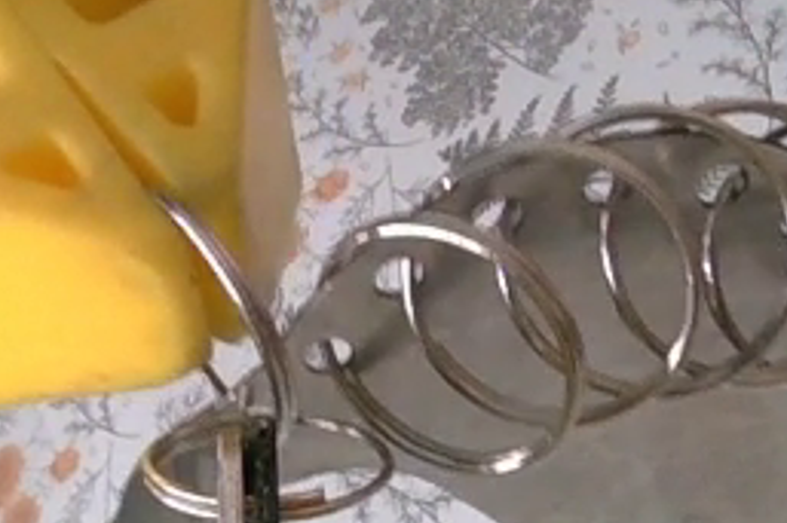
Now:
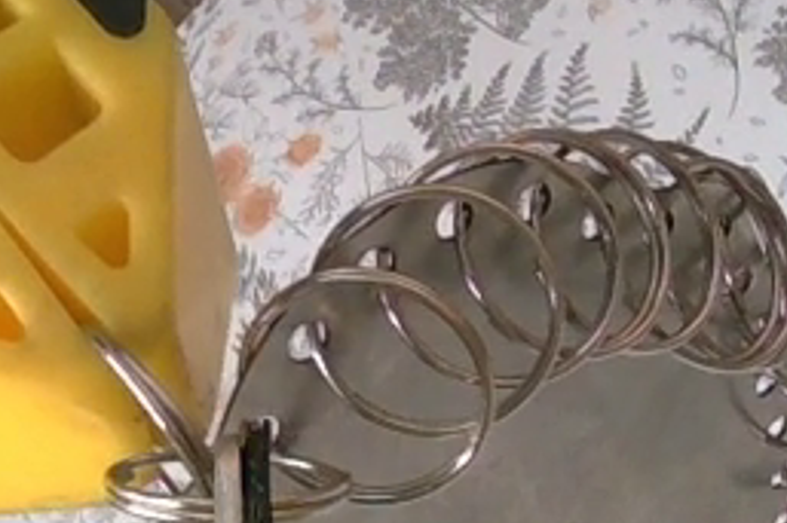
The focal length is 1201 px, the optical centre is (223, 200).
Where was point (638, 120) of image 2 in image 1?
hidden
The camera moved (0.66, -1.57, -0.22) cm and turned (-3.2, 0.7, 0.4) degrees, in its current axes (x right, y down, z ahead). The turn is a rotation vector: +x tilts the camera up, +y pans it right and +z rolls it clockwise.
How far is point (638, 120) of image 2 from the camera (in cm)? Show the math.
Same point in image 1: hidden, so can't triangulate
Depth by eye ≈ 47.5 cm
